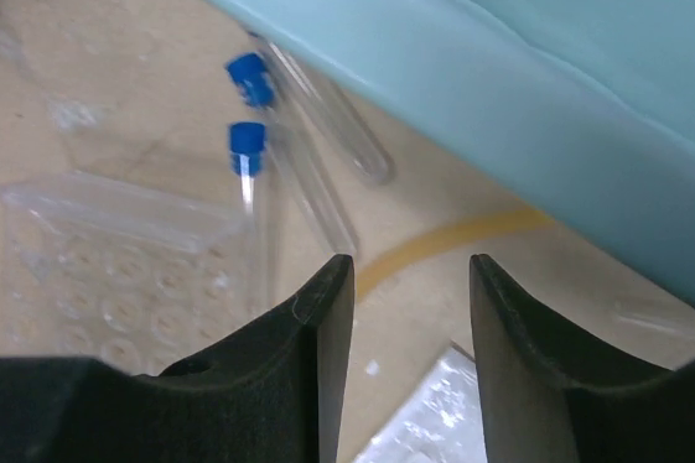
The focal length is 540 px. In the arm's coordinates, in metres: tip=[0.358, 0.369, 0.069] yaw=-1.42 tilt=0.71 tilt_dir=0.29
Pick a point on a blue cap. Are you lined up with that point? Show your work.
Blue cap: at (247, 69)
Going straight down, the gripper lands at: (429, 222)
Offset right in the picture ~ -0.063 m
Offset up in the picture ~ 0.056 m
Picture right, in the arm's axes = (cos(yaw), sin(yaw)) = (cos(-1.42), sin(-1.42)) = (0.150, -0.989)
Picture up, in the arm's axes = (-sin(yaw), cos(yaw)) = (0.989, 0.150)
Move = offset right * picture right + offset up * picture up = -0.063 * (0.150, -0.989) + 0.056 * (0.989, 0.150) = (0.046, 0.071) m
New position = tip + move = (0.358, 0.369) + (0.046, 0.071) = (0.404, 0.440) m
Length of the move = sqrt(0.046**2 + 0.071**2) = 0.085 m
Lined up (within 0.02 m)? 0.085 >= 0.02, so no
